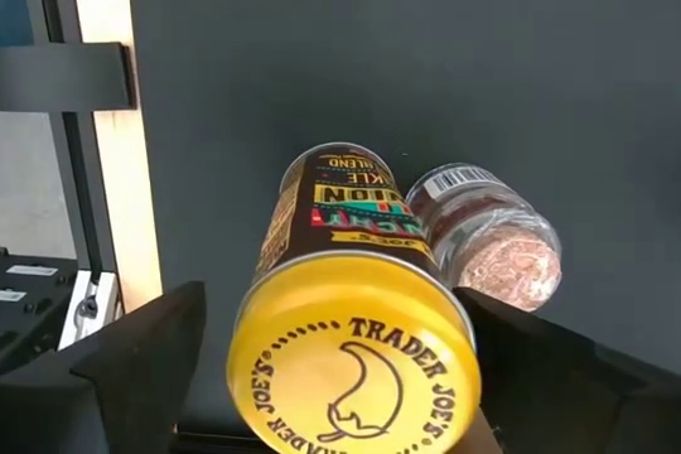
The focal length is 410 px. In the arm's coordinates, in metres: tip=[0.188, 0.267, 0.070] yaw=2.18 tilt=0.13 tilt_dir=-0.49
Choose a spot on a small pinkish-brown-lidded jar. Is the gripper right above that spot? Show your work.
Small pinkish-brown-lidded jar: pixel (491, 240)
Going straight down, the gripper lands at: (332, 297)
Error right in the image ≈ 0.046 m
Error up in the image ≈ 0.008 m
Image right, in the arm's axes = (cos(yaw), sin(yaw)) = (cos(2.18), sin(2.18)) = (-0.572, 0.820)
Image up, in the arm's axes = (-sin(yaw), cos(yaw)) = (-0.820, -0.572)
Move = error right * image right + error up * image up = 0.046 * (-0.572, 0.820) + 0.008 * (-0.820, -0.572) = (-0.033, 0.033) m
Target = tip + move = (0.188, 0.267) + (-0.033, 0.033) = (0.155, 0.300) m
Distance to move = sqrt((-0.033)^2 + 0.033^2) = 0.047 m
Lined up (within 0.02 m)? 0.047 >= 0.02, so no
